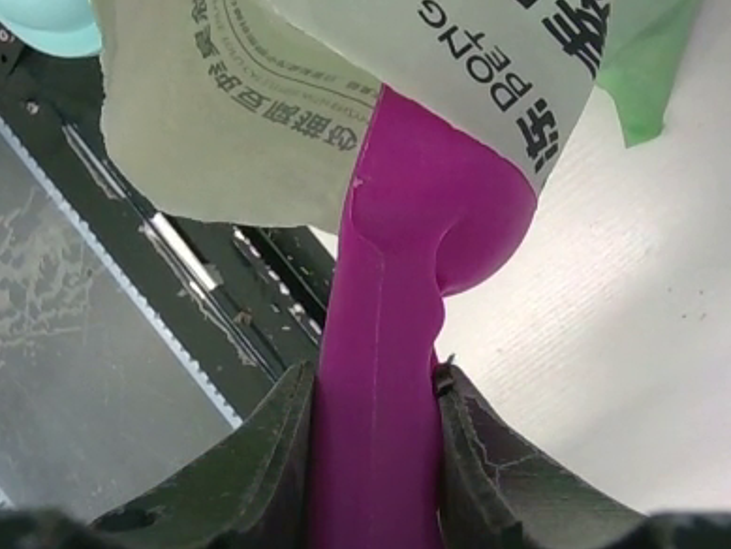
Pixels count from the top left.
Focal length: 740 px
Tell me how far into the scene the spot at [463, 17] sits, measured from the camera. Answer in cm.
17.6 cm from the camera.
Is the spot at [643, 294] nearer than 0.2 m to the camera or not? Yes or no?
No.
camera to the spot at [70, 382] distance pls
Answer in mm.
I'd say 656 mm.
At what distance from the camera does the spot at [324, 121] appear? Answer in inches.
9.4 in from the camera.
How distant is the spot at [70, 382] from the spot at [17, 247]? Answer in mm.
The distance is about 126 mm.
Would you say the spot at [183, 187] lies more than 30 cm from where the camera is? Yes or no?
No.
